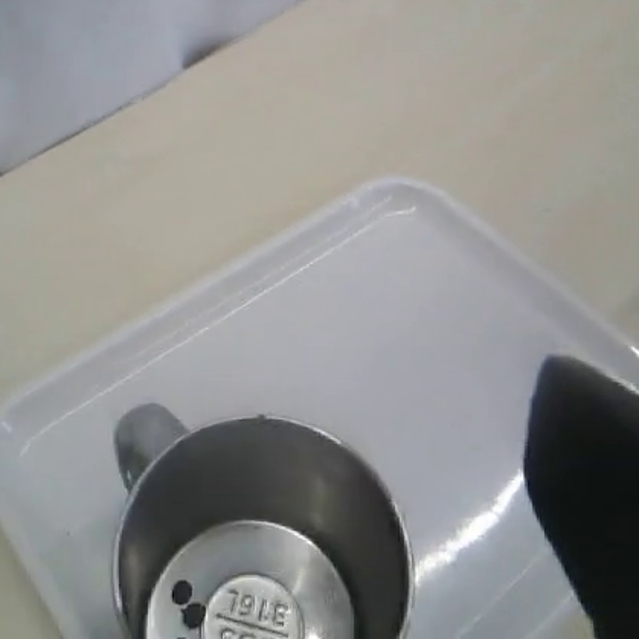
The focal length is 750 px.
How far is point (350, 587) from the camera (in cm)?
27.0
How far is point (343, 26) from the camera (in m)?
0.502
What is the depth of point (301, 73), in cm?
46.6
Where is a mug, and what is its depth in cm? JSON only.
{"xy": [261, 533], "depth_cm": 28.6}
